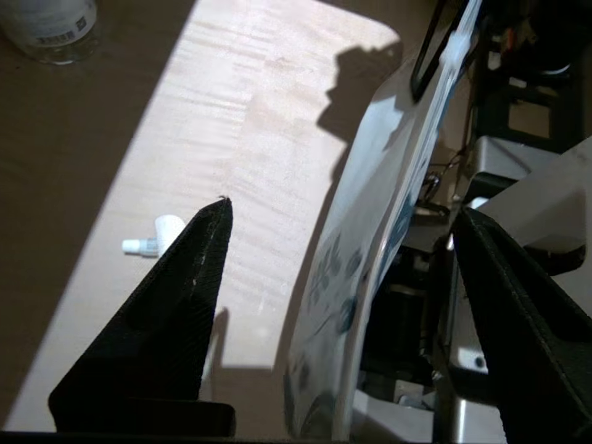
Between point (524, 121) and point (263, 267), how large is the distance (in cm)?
41.1

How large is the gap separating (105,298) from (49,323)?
3.7 centimetres

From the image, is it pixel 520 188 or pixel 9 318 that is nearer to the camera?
pixel 9 318

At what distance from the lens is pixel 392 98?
20.7cm

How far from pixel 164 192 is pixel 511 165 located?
0.394 metres

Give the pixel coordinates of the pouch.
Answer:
(348, 259)

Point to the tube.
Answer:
(169,229)

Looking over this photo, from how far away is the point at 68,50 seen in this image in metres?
0.317

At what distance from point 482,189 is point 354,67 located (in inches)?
8.66

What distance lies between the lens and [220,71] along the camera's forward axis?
1.154 feet

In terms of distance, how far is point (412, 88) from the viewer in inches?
7.39

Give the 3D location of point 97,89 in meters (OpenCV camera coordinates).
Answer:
(-0.159, -0.106, 0.330)

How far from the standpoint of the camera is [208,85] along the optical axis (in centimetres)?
34.6

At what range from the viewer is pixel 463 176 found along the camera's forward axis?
495 millimetres

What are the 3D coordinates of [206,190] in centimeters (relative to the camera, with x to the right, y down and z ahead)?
(-6.9, -2.4, 31.6)

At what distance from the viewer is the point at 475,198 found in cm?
47.6

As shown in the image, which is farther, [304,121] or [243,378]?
[304,121]

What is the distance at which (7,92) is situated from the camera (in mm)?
317

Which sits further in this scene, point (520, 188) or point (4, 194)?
point (520, 188)
